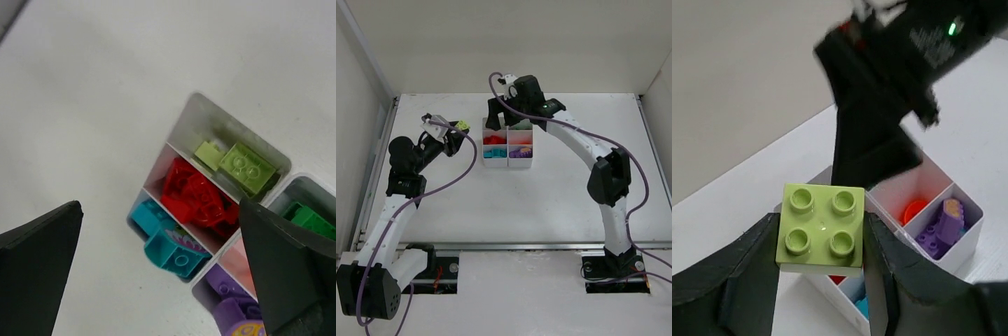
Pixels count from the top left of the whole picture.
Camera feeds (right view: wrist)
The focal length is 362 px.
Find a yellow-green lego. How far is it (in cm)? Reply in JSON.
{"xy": [822, 229], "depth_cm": 13.3}
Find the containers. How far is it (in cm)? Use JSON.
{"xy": [958, 251], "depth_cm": 41.0}
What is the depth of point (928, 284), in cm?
7.5
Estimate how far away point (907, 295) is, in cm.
6.6
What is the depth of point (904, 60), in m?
0.230
